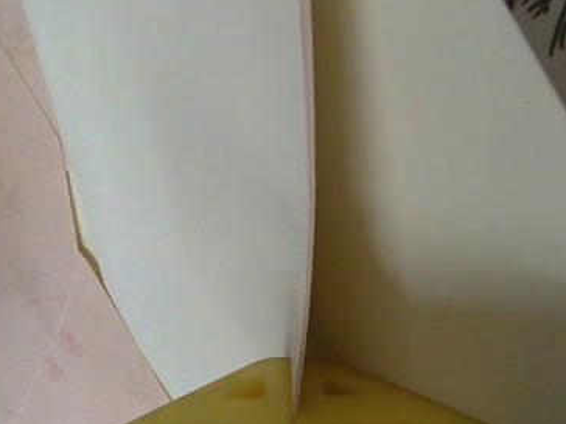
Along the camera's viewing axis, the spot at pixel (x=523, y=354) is 2.9 inches out.
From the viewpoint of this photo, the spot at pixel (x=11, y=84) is 4.7 inches away.
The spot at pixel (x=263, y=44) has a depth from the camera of 3.1 inches.
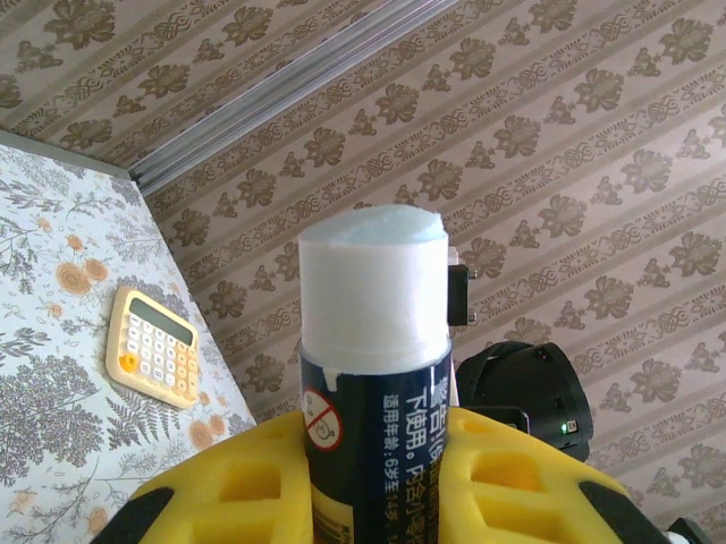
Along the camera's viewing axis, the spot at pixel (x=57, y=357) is 16.5 inches out.
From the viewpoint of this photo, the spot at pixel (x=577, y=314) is 26.4 inches away.
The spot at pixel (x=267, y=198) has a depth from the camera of 29.3 inches.
